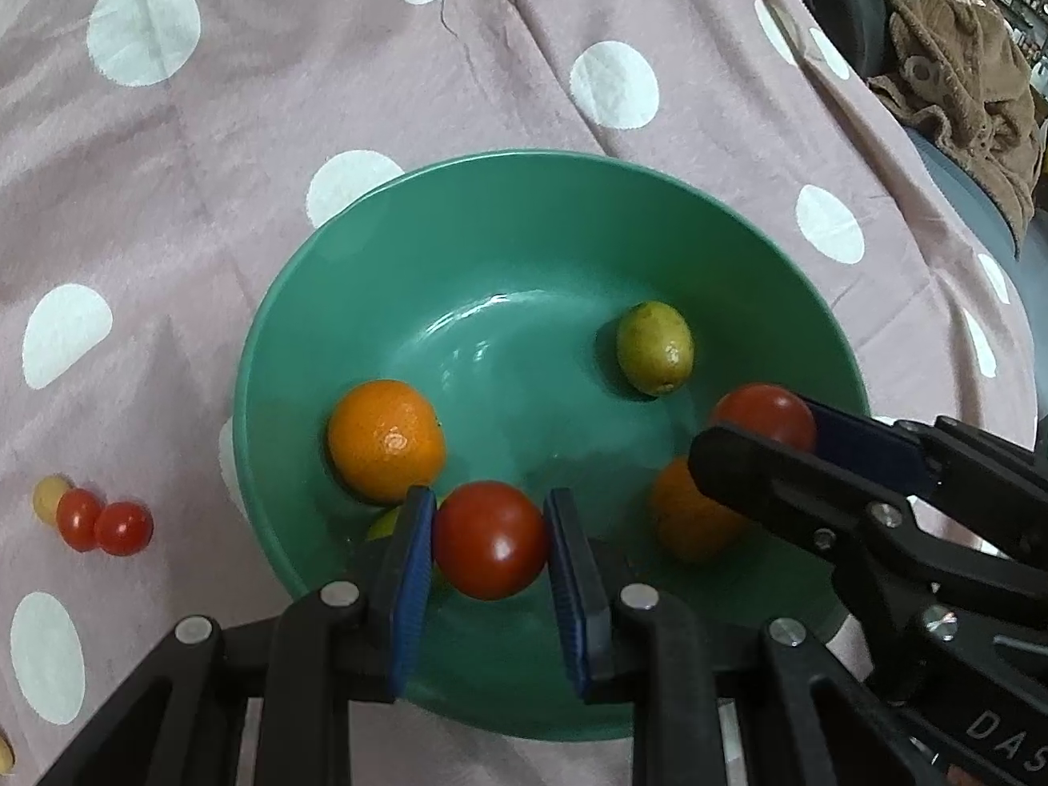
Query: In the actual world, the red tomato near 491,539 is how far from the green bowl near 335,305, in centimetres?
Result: 11.0 cm
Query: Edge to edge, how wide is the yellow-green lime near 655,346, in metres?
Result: 0.036 m
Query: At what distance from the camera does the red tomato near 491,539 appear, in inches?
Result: 4.1 in
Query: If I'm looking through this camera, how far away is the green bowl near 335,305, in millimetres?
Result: 173 mm
